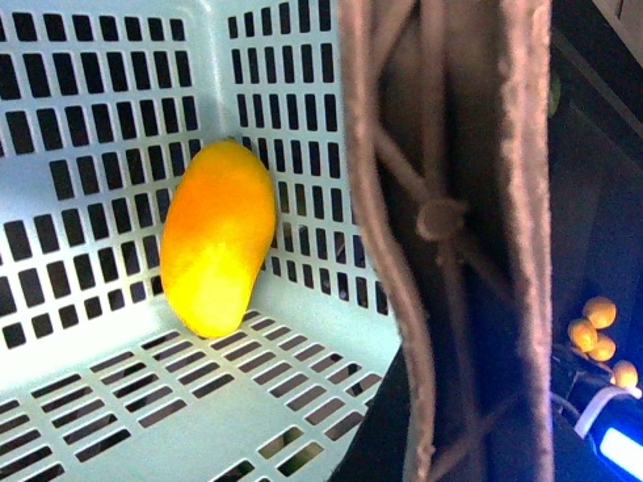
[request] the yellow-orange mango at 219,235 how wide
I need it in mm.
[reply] 59
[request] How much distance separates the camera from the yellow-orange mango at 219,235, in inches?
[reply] 11.2
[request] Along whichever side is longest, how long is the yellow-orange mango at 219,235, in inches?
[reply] 4.3
